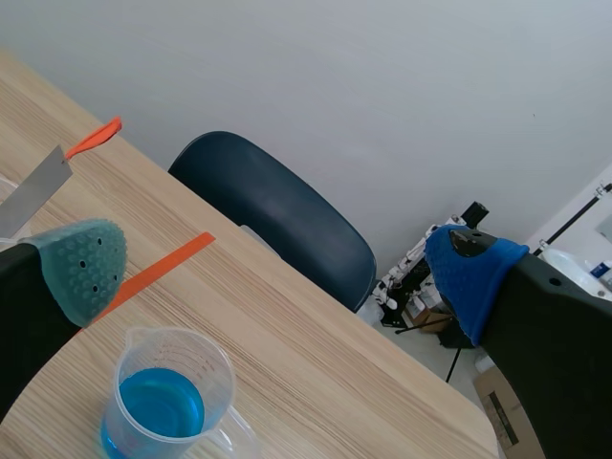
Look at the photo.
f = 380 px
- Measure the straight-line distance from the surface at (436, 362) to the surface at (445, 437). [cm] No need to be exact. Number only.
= 164
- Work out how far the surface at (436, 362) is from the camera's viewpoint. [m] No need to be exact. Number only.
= 2.02
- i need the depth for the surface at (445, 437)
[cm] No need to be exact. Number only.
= 51
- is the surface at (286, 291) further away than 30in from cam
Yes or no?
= no
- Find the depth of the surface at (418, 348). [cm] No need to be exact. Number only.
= 203
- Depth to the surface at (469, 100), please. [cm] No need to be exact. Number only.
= 144
